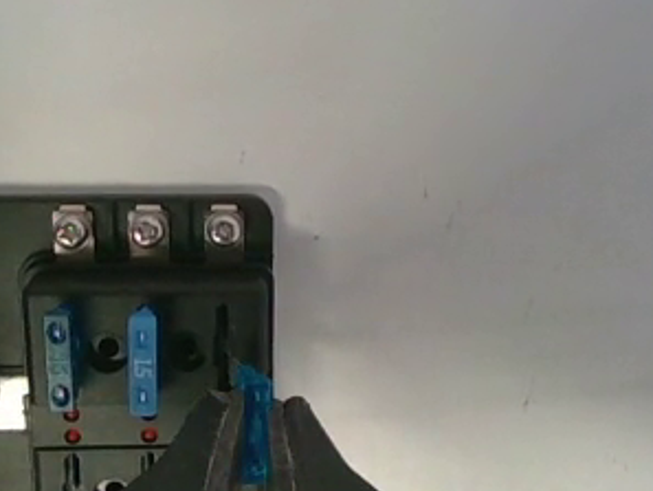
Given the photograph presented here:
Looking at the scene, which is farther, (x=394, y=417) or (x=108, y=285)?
(x=394, y=417)

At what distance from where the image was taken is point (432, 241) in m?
0.186

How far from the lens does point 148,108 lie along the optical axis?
0.572ft

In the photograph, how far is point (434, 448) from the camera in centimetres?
19.5

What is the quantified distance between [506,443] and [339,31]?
0.098m

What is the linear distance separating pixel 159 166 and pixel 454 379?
3.12 inches

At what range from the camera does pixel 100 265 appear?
170 mm

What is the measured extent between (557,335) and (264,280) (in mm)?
69

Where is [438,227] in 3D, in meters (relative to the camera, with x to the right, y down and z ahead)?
(0.023, -0.004, 0.186)

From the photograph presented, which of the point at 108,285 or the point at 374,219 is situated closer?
the point at 108,285

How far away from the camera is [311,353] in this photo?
0.615ft

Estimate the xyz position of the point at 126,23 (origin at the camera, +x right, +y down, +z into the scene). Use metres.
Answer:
(-0.040, -0.044, 0.171)

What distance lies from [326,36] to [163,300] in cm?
6.2

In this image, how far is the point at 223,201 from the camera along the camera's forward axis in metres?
0.175

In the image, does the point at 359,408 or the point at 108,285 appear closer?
the point at 108,285

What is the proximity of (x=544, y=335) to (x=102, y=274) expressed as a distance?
0.317ft

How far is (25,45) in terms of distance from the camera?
17.0cm

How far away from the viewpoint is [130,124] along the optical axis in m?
0.175

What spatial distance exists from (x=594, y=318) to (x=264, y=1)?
0.098 metres

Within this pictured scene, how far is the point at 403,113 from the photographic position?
181mm

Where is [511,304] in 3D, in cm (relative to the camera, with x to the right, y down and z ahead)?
(4.0, 1.3, 19.1)
